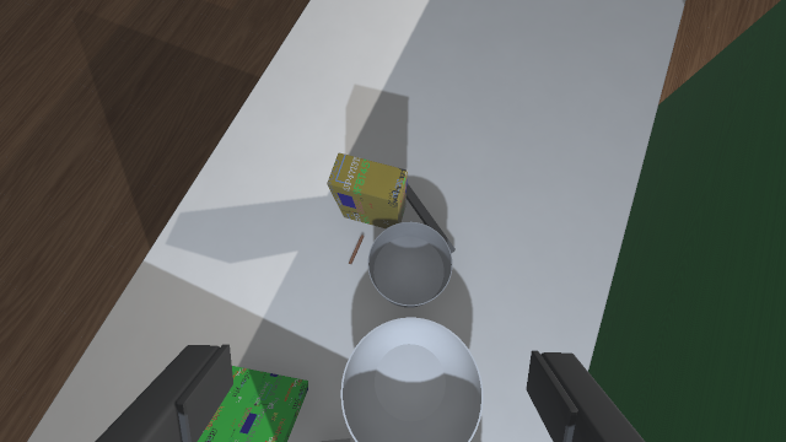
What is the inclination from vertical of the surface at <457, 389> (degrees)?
roughly 41 degrees
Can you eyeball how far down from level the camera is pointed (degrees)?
roughly 73 degrees
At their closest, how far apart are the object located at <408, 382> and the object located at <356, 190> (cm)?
roughly 12cm
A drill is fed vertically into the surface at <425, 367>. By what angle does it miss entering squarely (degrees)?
roughly 0 degrees
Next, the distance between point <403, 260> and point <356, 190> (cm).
roughly 15cm
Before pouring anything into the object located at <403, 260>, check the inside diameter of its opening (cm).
roughly 10cm
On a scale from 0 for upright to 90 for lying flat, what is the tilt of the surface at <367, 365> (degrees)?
roughly 42 degrees
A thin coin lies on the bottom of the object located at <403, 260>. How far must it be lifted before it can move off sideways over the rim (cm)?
roughly 6cm
